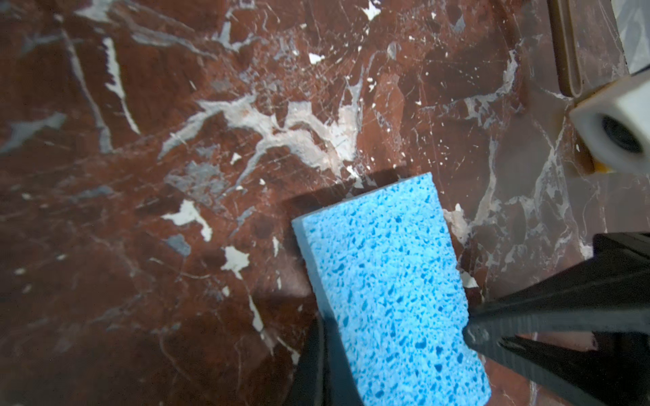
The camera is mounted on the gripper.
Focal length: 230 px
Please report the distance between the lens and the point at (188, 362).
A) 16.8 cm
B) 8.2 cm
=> B
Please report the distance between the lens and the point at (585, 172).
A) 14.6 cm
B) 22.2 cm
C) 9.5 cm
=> B
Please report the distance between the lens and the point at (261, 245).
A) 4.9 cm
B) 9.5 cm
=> B
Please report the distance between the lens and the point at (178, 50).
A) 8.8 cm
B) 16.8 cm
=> A
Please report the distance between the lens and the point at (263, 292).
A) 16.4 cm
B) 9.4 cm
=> B
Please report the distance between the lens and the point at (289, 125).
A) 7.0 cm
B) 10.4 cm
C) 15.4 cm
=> B
